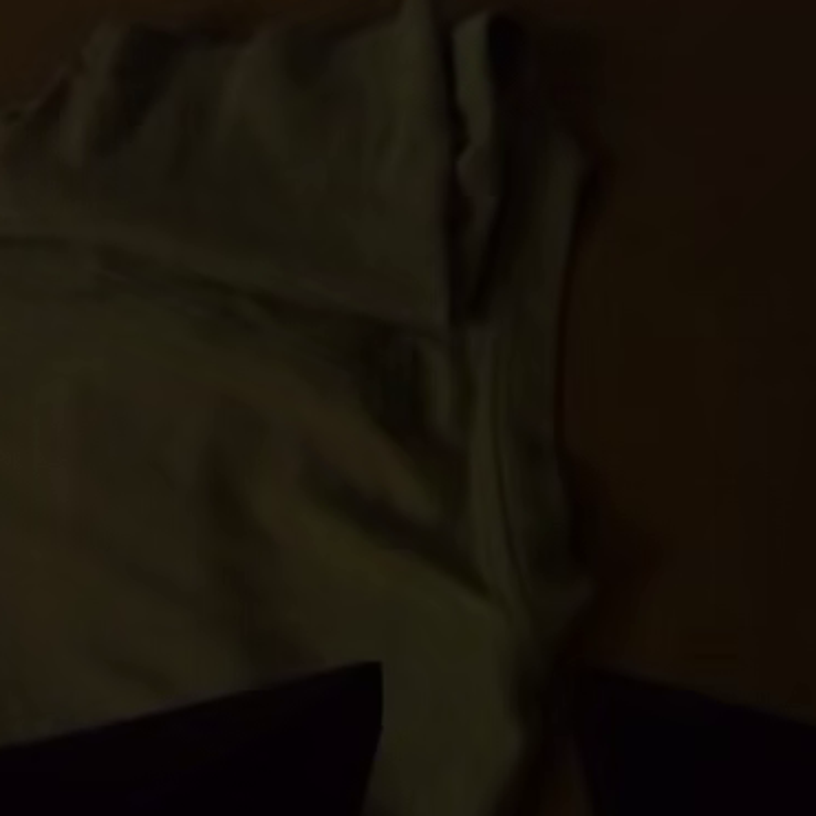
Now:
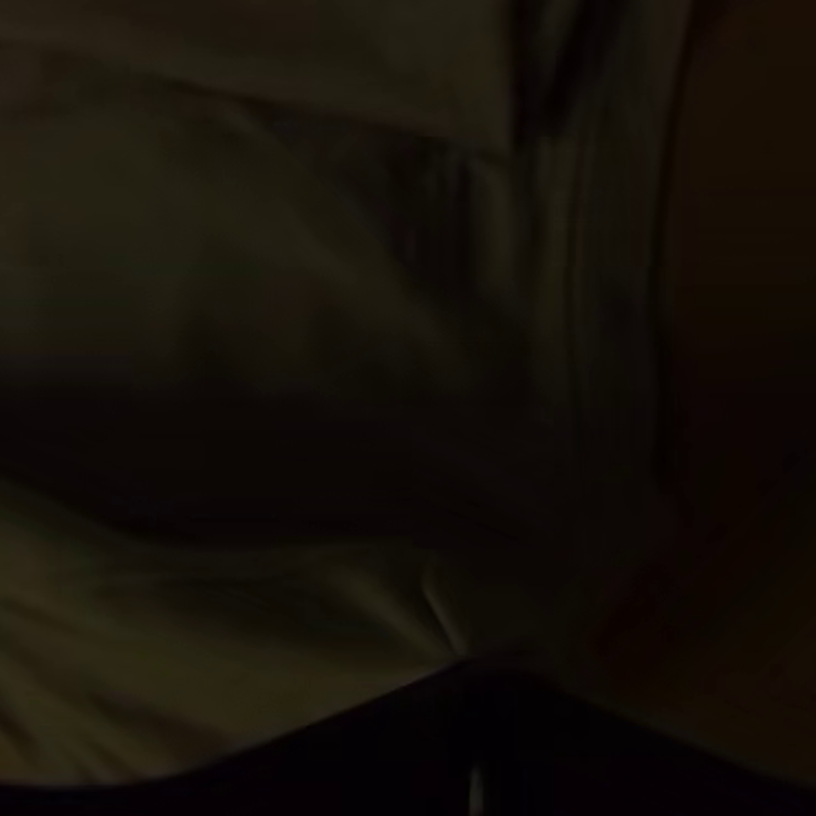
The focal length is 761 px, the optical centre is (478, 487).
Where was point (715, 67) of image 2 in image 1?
[595, 268]
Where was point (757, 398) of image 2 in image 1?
[648, 505]
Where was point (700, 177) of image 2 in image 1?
[588, 347]
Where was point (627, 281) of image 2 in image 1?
[539, 425]
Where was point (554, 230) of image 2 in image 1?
[484, 392]
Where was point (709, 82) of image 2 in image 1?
[591, 279]
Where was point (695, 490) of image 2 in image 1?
[607, 582]
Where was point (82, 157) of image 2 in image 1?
[128, 337]
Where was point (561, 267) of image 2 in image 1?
[490, 419]
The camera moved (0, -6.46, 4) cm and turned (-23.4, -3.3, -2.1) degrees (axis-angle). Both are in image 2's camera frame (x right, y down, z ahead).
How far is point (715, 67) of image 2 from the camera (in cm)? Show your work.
Same point in image 1: (595, 268)
Lens distortion: too large to triangulate
Estimated depth ≈ 15.9 cm
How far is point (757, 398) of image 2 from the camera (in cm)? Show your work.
Same point in image 1: (648, 505)
Lens distortion: too large to triangulate
Estimated depth ≈ 17.8 cm
